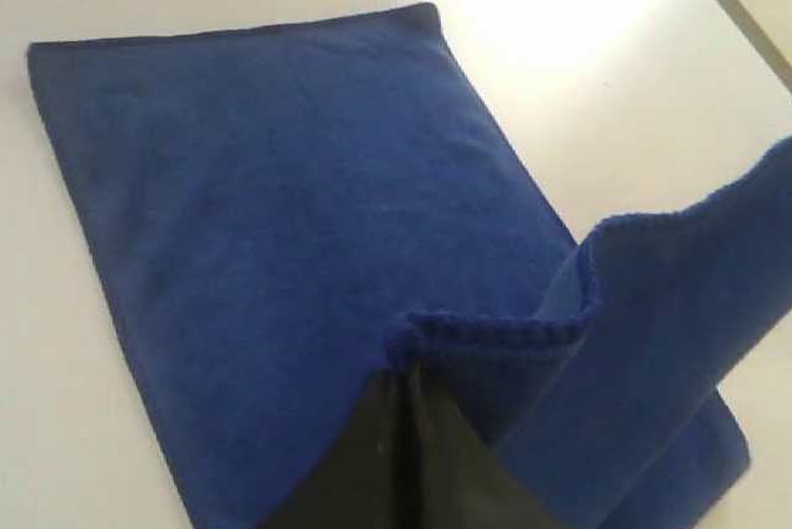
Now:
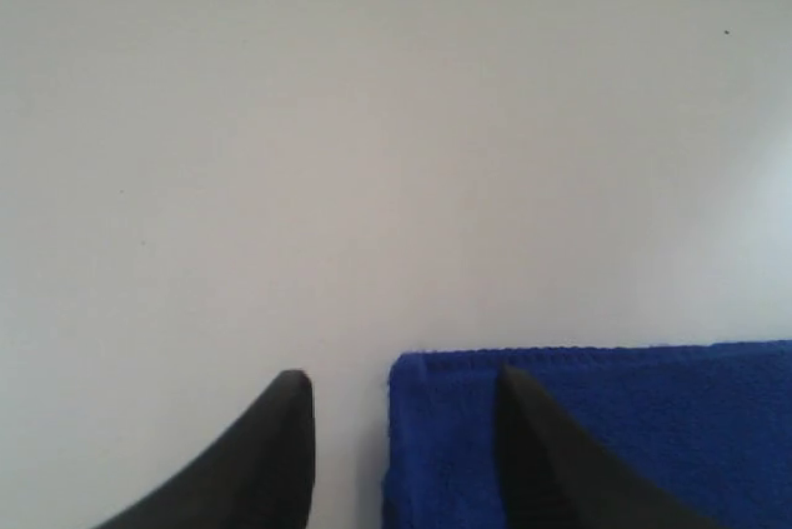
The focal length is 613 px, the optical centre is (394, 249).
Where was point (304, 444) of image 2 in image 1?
on the gripper
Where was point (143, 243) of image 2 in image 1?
out of view
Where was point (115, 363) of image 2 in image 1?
out of view
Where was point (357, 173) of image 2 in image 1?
out of view
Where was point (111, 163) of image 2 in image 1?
out of view
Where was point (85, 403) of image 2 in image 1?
out of view
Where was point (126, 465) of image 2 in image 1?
out of view
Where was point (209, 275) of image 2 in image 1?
out of view
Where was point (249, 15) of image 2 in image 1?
out of view
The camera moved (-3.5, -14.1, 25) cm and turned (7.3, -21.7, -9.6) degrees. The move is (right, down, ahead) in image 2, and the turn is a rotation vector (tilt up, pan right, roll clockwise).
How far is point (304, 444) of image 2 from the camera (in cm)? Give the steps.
In image 1: it moves with the camera, so can't triangulate
Depth ≈ 10.6 cm
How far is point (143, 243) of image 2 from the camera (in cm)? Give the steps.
In image 1: out of view, so can't triangulate
Depth ≈ 20.7 cm
